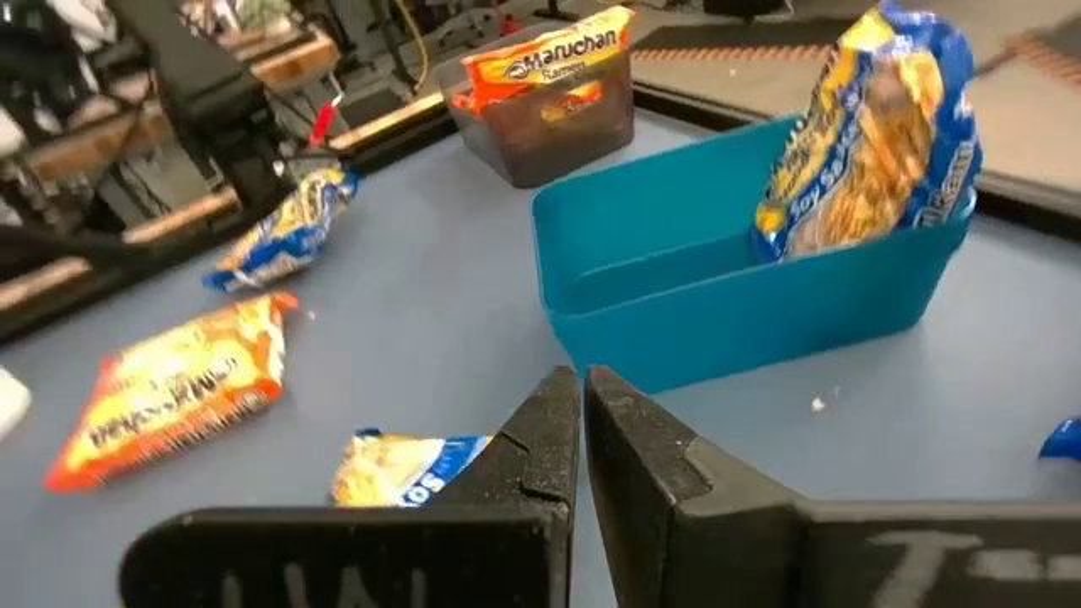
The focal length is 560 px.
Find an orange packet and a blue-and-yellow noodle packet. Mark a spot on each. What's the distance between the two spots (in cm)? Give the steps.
Orange packet: pixel (512, 68), depth ≈ 41.4 cm
Blue-and-yellow noodle packet: pixel (875, 169), depth ≈ 23.4 cm
Offset in the image plane ≈ 20.1 cm
Depth offset = 41.4 - 23.4 = 18.0 cm
Total distance = √(offset in the image plane² + depth offset²) = √(20.1² + 18.0²) = 27.0 cm
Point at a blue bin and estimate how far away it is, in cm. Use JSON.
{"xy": [669, 309], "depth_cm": 23.2}
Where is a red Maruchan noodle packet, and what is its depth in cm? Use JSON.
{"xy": [190, 380], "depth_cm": 33.4}
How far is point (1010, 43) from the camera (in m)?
2.036
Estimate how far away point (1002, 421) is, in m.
0.219
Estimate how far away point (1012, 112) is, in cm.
172.0
